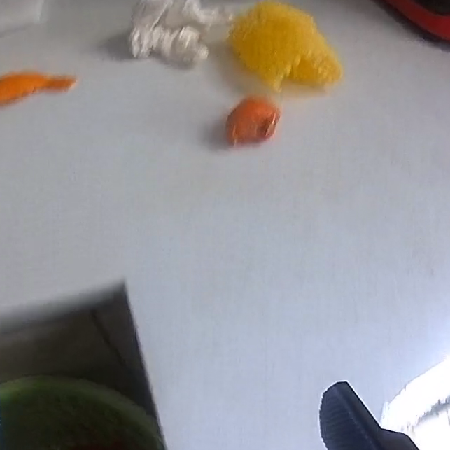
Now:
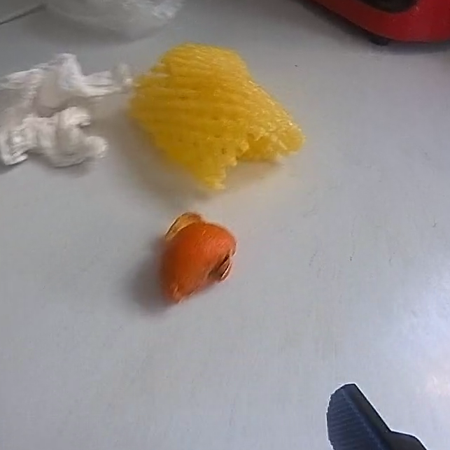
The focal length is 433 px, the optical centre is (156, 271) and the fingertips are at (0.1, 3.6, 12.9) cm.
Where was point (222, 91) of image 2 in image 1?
[289, 26]
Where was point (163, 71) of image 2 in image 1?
[254, 14]
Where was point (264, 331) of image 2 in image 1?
[287, 175]
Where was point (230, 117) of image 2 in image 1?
[291, 42]
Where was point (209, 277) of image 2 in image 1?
[257, 131]
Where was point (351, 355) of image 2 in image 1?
[348, 208]
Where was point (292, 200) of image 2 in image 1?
[326, 110]
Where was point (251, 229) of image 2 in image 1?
[293, 119]
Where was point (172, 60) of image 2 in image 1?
[262, 8]
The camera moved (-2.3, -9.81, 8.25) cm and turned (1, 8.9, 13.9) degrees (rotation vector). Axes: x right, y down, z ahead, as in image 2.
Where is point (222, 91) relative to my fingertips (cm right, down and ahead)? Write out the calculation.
Match in image 1: (289, 26)
Lens distortion: too large to triangulate
Estimated depth: about 20.5 cm
Right of the camera: about 3.4 cm
Down from the camera: about -9.2 cm
Offset = (right, down, depth) - fingertips = (3.4, -9.2, 20.5) - (0.1, 3.6, 12.9) = (3.3, -12.8, 7.6) cm
If I closed now, would that point be between the fingertips? no
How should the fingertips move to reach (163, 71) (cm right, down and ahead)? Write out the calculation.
Match in image 1: (254, 14)
Lens distortion: too large to triangulate
Estimated depth: about 22.4 cm
Right of the camera: about 0.4 cm
Down from the camera: about -11.2 cm
Offset = (right, down, depth) - fingertips = (0.4, -11.2, 22.4) - (0.1, 3.6, 12.9) = (0.3, -14.8, 9.5) cm
If I closed now, would that point be between the fingertips? no
